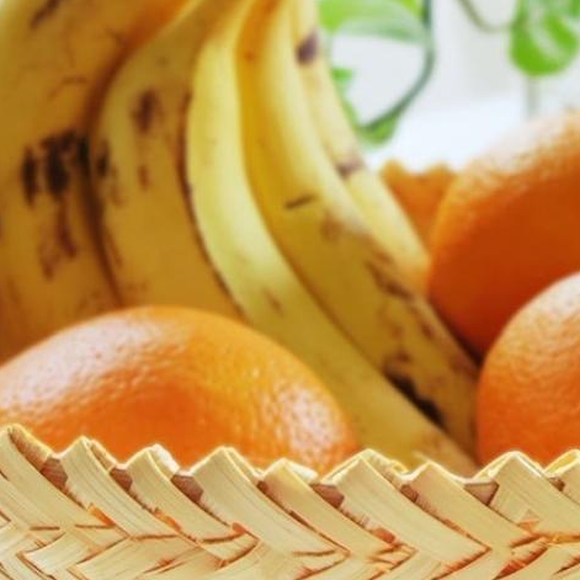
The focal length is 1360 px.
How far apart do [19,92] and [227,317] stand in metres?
0.12

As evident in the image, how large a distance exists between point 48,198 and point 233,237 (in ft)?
0.23

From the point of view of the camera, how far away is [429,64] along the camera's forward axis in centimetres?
71

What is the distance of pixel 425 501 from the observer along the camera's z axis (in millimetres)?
271

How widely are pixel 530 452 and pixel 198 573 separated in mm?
141

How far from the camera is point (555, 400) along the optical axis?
1.26ft

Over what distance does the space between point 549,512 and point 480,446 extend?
0.16 m

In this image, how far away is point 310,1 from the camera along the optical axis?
578 millimetres

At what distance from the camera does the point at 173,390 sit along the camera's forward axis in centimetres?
35

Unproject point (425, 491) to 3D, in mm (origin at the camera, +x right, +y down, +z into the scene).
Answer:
(27, 40, 270)

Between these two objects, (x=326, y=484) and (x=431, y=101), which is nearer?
(x=326, y=484)

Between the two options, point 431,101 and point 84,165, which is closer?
point 84,165

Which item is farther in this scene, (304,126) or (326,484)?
(304,126)

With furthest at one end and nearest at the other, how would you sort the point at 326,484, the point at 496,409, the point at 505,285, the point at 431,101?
the point at 431,101 → the point at 505,285 → the point at 496,409 → the point at 326,484

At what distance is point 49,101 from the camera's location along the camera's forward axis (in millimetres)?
516

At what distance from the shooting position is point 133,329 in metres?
0.37

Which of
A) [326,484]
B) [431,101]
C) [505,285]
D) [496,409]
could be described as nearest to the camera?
[326,484]

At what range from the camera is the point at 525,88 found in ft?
3.01

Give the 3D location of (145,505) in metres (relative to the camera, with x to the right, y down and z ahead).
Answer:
(-0.03, 0.04, 0.28)

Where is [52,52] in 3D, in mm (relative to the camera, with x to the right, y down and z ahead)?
(-89, -90, 514)

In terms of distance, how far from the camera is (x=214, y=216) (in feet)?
1.69

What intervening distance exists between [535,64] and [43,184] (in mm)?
316

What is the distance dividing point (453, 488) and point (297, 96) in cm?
32
